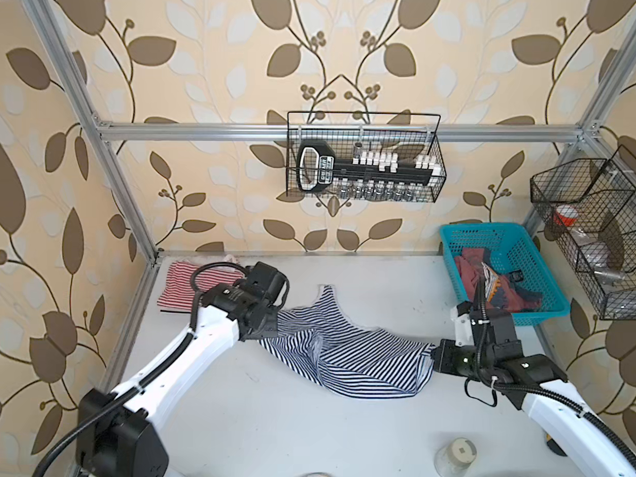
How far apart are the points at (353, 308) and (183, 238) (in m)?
0.59
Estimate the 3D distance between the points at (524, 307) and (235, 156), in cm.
90.1
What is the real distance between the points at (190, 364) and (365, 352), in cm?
55.7
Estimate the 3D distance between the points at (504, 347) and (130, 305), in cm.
102.5
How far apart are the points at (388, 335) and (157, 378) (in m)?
0.65
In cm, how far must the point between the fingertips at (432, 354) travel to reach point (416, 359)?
3.8
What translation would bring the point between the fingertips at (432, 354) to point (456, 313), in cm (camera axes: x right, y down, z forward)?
2.7, -9.3, -6.5
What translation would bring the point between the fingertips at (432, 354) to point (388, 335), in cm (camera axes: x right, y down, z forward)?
-6.7, -2.4, 14.9
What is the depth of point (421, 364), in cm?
84.3
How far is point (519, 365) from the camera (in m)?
0.57
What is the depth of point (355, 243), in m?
1.24
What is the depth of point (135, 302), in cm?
117.3
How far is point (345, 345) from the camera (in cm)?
96.6
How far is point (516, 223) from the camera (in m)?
1.17
